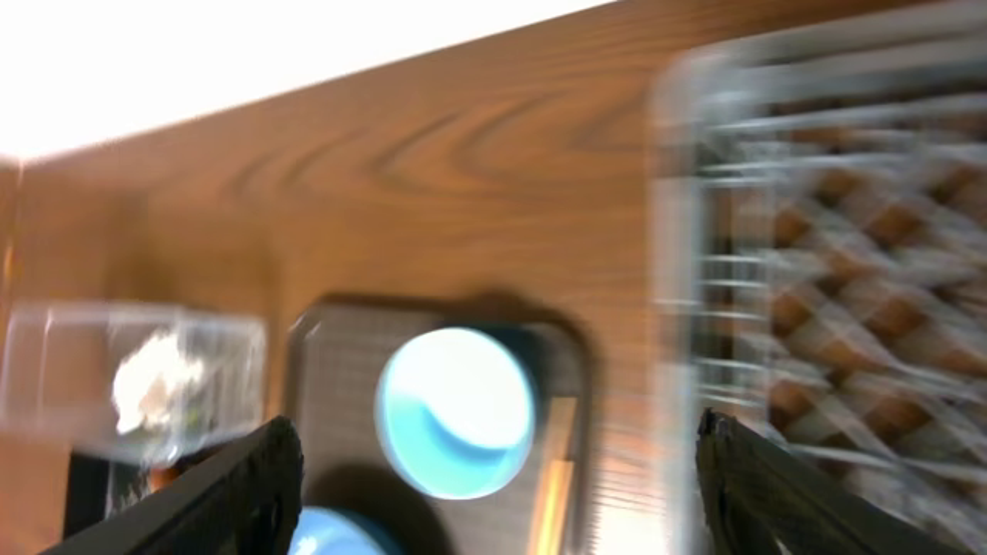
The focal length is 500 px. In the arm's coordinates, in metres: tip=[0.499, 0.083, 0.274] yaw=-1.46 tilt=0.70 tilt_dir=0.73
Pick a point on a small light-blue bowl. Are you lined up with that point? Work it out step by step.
Small light-blue bowl: at (457, 412)
Going straight down, the gripper lands at: (669, 372)
Error right in the picture ≈ -0.165 m
Error up in the picture ≈ -0.038 m
Picture right, in the arm's axes = (cos(yaw), sin(yaw)) = (cos(-1.46), sin(-1.46)) = (0.111, -0.994)
Picture up, in the arm's axes = (-sin(yaw), cos(yaw)) = (0.994, 0.111)
Move = error right × picture right + error up × picture up = -0.165 × (0.111, -0.994) + (-0.038) × (0.994, 0.111) = (-0.056, 0.160) m
New position = tip + move = (0.499, 0.083) + (-0.056, 0.160) = (0.443, 0.243) m
Length of the move = √((-0.056)² + 0.160²) = 0.170 m
Lined up (within 0.02 m)? 0.170 ≥ 0.02, so no
